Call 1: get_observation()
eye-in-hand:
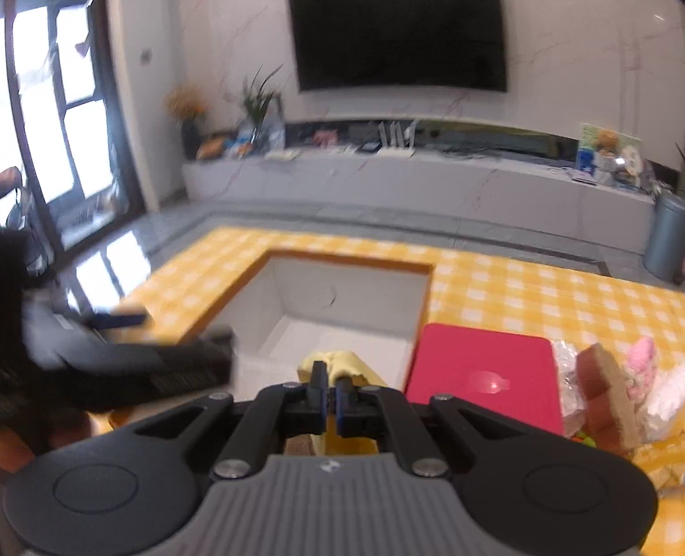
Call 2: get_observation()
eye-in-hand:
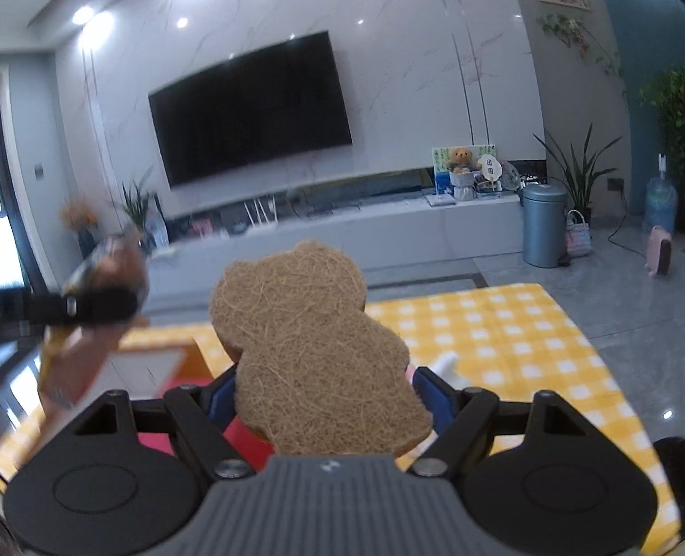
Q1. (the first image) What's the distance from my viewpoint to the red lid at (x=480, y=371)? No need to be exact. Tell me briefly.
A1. About 9 inches from the camera.

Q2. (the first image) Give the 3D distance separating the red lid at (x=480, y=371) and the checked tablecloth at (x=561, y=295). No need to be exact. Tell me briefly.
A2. roughly 15 inches

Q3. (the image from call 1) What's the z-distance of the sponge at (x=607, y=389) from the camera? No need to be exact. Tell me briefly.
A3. It's roughly 9 inches from the lens.

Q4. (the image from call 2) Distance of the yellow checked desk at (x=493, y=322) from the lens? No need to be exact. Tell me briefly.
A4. 22 inches, roughly.

